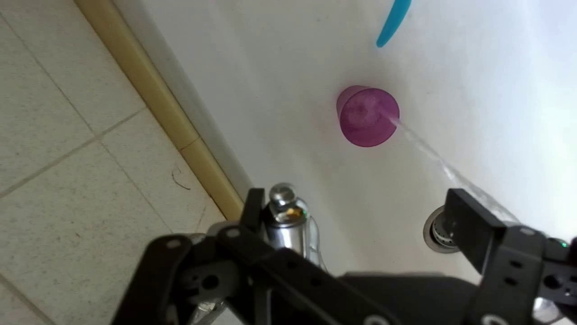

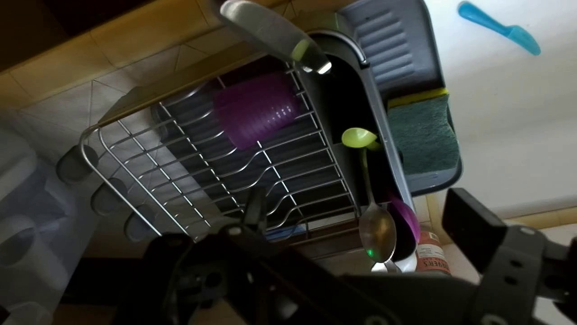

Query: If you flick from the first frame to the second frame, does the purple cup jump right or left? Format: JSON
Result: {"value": "left"}
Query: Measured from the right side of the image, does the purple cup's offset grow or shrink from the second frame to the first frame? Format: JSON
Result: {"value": "shrink"}
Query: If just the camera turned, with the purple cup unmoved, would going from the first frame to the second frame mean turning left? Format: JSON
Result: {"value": "no"}
